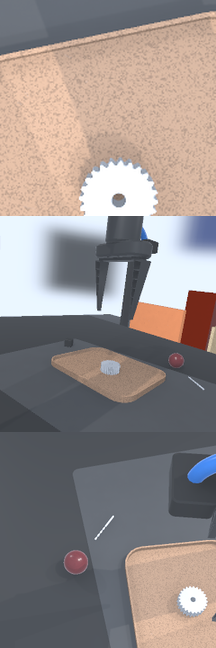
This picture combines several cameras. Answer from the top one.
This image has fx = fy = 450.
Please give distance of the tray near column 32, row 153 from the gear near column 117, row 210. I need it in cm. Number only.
6.2
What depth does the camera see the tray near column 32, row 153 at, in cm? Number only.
27.3
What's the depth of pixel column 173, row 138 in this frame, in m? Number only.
0.272
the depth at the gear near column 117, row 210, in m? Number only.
0.255
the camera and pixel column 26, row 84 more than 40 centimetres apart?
No.
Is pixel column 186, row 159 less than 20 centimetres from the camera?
No.
